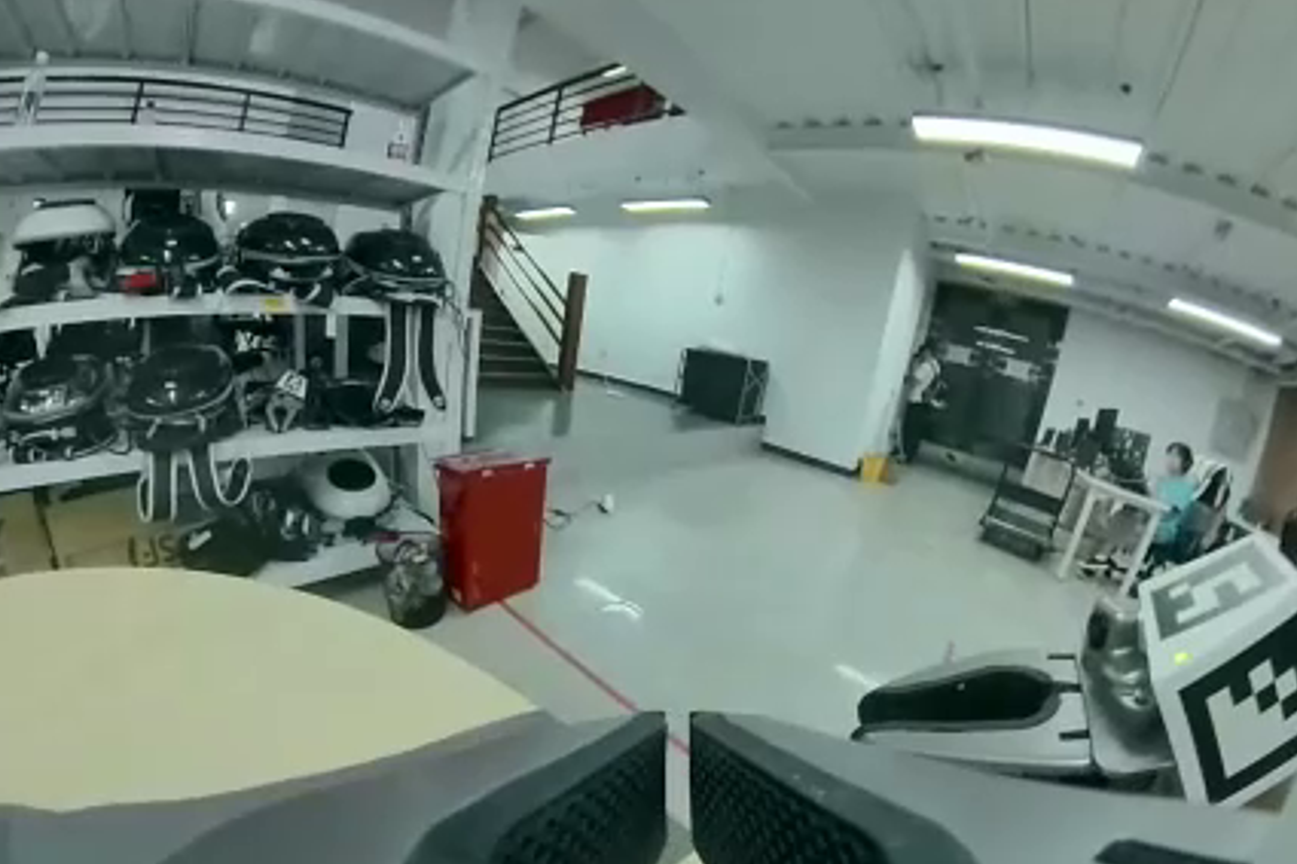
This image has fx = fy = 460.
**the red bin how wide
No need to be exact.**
Around 0.3m.

